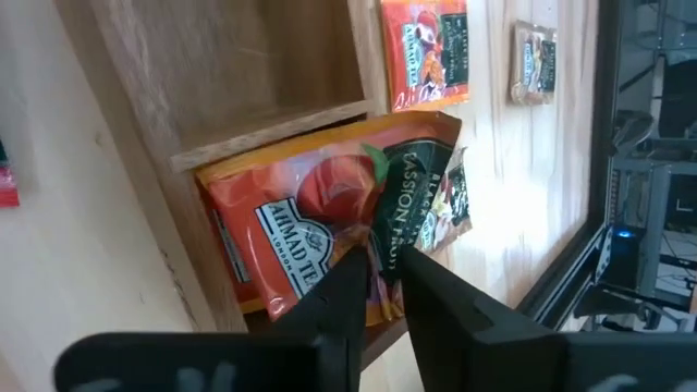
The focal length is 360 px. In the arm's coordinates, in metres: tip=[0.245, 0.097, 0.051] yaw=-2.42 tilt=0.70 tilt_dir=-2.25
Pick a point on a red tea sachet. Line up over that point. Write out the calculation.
Red tea sachet: at (294, 228)
Spot straight below the gripper: (383, 256)
Offset right in the image ≈ -0.026 m
Offset up in the image ≈ 0.012 m
Image right, in the arm's axes = (cos(yaw), sin(yaw)) = (cos(-2.42), sin(-2.42)) = (-0.751, -0.661)
Image up, in the arm's axes = (-sin(yaw), cos(yaw)) = (0.661, -0.751)
Move = offset right × image right + offset up × image up = -0.026 × (-0.751, -0.661) + 0.012 × (0.661, -0.751) = (0.027, 0.008) m
New position = tip + move = (0.245, 0.097) + (0.027, 0.008) = (0.272, 0.105) m
Length of the move = √(0.027² + 0.008²) = 0.028 m
Lined up before the move (within 0.02 m)? 0.028 ≥ 0.02, so no
